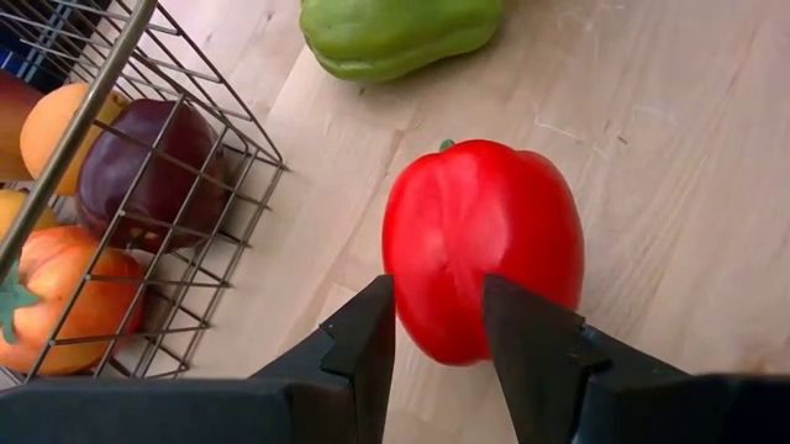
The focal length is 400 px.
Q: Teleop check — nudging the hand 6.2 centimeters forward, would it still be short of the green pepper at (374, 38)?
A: yep
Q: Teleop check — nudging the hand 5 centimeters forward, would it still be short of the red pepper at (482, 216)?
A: nope
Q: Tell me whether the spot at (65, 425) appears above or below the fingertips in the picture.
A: below
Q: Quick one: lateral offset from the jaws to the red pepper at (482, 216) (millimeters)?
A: 17 millimeters right
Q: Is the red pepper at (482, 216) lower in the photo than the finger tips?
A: nope
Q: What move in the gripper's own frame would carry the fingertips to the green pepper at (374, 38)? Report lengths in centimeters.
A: 2.2 centimeters left, 7.5 centimeters up, 11.5 centimeters forward
